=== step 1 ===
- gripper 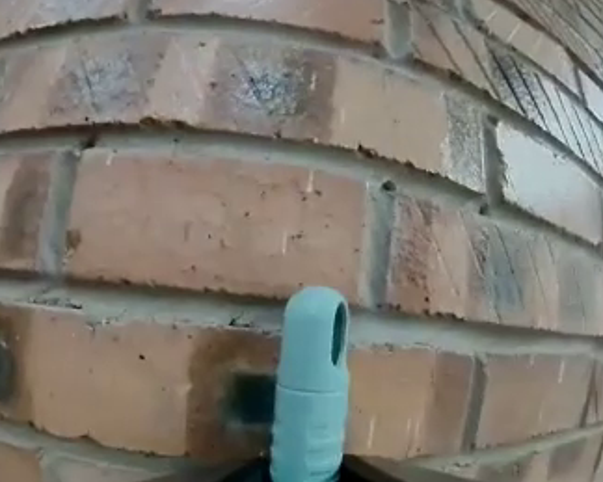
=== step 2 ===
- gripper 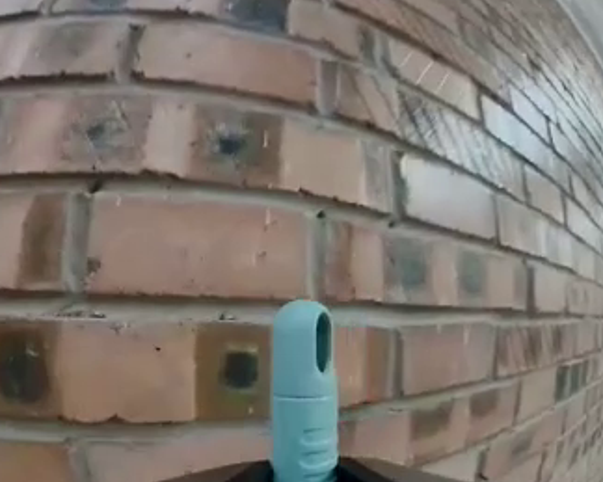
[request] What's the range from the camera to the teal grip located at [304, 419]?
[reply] Along the camera's viewing axis, the teal grip located at [304, 419] is 7.8 cm out.
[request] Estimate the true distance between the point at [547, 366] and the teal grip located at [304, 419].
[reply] The 3D distance between the point at [547, 366] and the teal grip located at [304, 419] comes to 35.6 cm.
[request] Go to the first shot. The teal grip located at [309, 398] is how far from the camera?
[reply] Seen from the camera, the teal grip located at [309, 398] lies at a depth of 7.7 cm.
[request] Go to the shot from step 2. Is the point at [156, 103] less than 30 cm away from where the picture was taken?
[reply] Yes
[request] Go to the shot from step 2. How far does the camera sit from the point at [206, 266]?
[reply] The camera is separated from the point at [206, 266] by 13.5 cm.
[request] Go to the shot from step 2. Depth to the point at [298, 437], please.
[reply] From where the picture was taken, the point at [298, 437] is about 7.6 cm away.
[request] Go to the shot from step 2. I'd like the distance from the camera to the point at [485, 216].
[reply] Seen from the camera, the point at [485, 216] lies at a depth of 22.9 cm.
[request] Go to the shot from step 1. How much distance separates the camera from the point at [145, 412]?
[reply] The range from the camera to the point at [145, 412] is 7.9 cm.
